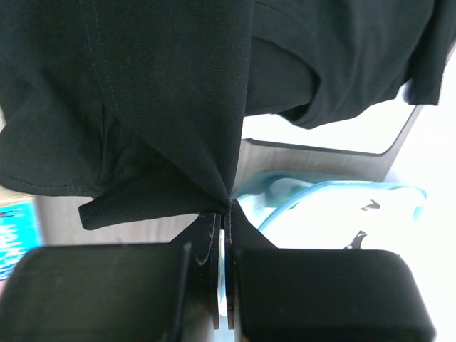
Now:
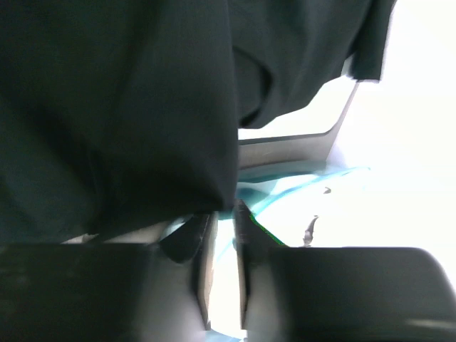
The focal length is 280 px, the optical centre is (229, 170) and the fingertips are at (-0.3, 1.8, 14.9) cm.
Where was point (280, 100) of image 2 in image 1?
[328, 105]
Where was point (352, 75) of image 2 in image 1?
[408, 100]
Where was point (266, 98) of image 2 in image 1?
[314, 99]
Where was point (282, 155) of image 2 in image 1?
[334, 168]
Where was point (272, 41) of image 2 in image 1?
[318, 46]
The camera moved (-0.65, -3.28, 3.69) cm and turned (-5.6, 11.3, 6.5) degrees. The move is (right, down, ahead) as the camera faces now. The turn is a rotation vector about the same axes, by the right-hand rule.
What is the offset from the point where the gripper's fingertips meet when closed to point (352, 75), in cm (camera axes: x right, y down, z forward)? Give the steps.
In image 1: (408, 100)
Lens distortion: too large to triangulate
Depth ≈ 32.5 cm
Right of the camera ≈ 14.5 cm
Down from the camera ≈ -11.2 cm
From the fingertips = (right, down, depth) − fingertips = (14.5, -11.2, 32.5) − (-0.3, 1.8, 14.9) = (14.8, -13.0, 17.6) cm
Between the fingers? no
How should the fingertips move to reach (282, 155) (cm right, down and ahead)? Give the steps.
In image 1: (334, 168)
Lens distortion: small
Without the rotation = (334, 168) rotated by (5.6, -11.3, -6.5) degrees = (273, 133)
Disparity in y = 133 − 155 = -22 px
Pixels from centre = 133 − 170 = -37 px
Depth = (focal length × move down − pixels from centre × move ahead) / disparity = (280 × (-3.28) − (-37) × 3.69) / (-22) = (-918.4 − (-136.53)) / (-22) = -781.87 / (-22) = 35.5 cm
Right of the camera = (x − centre x) × depth / focal length = (282 − 229) × 35.5 / 280 = 6.7 cm
Down from the camera = (y − centre y) × depth / focal length = (155 − 170) × 35.5 / 280 = -1.9 cm
From the fingertips = (right, down, depth) − fingertips = (6.7, -1.9, 35.5) − (-0.3, 1.8, 14.9) = (7.0, -3.7, 20.6) cm
Between the fingers? no
